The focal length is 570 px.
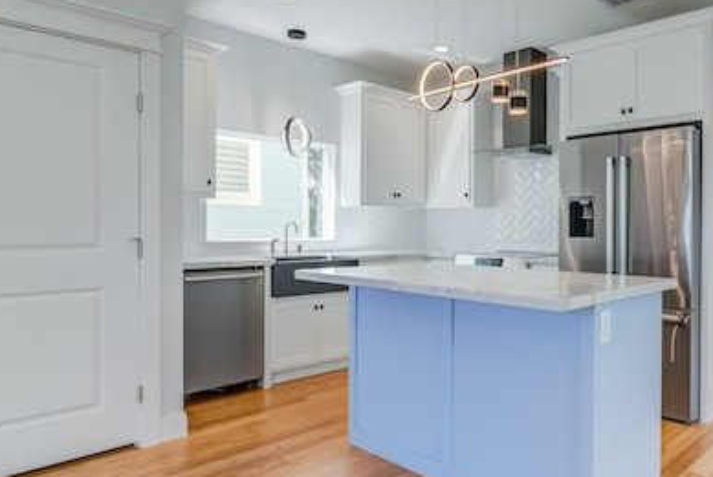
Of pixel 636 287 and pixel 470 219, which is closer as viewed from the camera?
pixel 636 287

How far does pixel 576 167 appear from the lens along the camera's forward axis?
3699mm

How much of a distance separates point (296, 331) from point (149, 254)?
1.53 meters

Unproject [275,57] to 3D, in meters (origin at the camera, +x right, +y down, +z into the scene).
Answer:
(-0.65, -1.54, 5.01)

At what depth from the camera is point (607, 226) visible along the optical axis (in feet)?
11.5

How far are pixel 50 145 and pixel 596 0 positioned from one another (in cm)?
333

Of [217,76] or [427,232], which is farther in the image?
[427,232]

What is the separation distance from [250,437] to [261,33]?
318cm

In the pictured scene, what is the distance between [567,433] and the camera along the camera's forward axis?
6.74 ft

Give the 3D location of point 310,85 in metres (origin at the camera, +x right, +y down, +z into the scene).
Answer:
(-0.38, -1.37, 5.24)

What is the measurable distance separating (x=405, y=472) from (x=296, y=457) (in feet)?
1.94

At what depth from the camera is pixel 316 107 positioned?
17.3 feet

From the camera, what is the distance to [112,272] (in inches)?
122

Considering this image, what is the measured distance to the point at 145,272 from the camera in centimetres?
319

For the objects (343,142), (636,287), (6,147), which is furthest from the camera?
(343,142)

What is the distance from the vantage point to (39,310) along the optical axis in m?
2.91

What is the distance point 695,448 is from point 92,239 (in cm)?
327

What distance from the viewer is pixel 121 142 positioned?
10.2 feet

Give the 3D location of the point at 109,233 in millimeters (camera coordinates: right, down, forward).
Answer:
(-1212, -24, 3088)

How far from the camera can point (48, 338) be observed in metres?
2.94

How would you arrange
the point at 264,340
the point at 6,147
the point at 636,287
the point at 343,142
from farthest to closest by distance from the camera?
the point at 343,142 → the point at 264,340 → the point at 6,147 → the point at 636,287

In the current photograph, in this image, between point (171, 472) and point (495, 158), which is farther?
point (495, 158)

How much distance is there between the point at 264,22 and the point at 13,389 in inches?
119
